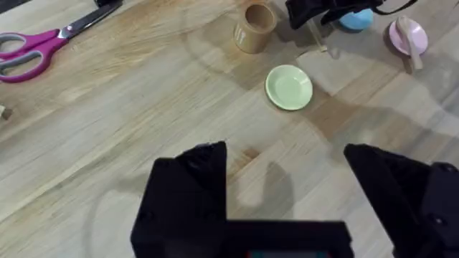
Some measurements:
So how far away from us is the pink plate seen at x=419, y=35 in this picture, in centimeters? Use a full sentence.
The z-distance from the camera to the pink plate seen at x=419, y=35 is 50cm.
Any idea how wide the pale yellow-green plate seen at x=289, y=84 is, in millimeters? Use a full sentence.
The physical width of the pale yellow-green plate seen at x=289, y=84 comes out to 79mm.
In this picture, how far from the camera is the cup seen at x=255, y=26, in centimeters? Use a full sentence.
The range from the camera to the cup seen at x=255, y=26 is 42cm.
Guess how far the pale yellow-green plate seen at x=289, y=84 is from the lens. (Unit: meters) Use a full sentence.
Measured from the camera, the pale yellow-green plate seen at x=289, y=84 is 0.43m away.
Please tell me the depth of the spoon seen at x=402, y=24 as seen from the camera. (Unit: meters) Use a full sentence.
Looking through the camera, the spoon seen at x=402, y=24 is about 0.49m away.
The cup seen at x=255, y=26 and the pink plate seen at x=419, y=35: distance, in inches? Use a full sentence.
In the real scene, the cup seen at x=255, y=26 and the pink plate seen at x=419, y=35 are separated by 13in, point to point.
